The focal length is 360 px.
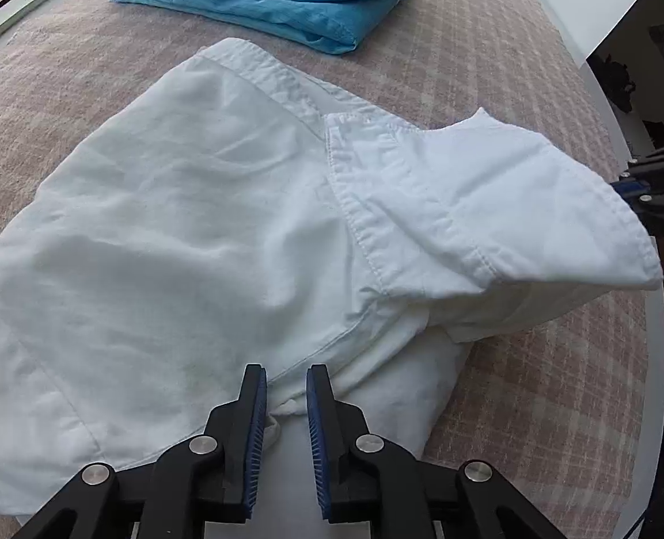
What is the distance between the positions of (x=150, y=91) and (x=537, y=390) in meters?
0.270

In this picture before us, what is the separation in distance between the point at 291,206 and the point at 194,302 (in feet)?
0.174

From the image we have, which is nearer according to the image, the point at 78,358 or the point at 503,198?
the point at 78,358

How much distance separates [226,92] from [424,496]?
0.175m

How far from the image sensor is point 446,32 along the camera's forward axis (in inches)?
13.04

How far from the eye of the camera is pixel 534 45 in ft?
1.485

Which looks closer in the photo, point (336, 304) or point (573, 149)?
point (336, 304)

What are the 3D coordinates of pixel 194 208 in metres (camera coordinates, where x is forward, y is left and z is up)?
(0.126, 0.052, 0.024)

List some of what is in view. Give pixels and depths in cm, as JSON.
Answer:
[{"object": "white shirt", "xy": [177, 239], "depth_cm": 11.7}]

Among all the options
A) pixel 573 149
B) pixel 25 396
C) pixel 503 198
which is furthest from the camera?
pixel 573 149

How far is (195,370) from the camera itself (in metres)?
0.104

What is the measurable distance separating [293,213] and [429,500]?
0.108 meters

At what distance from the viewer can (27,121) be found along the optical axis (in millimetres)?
148

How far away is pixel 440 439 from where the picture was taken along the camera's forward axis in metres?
0.155

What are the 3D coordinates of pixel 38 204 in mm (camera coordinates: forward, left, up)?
(102, 114, 28)

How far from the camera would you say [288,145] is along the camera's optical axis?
5.94 inches

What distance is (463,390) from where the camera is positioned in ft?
0.552

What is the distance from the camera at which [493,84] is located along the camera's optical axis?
30.8cm
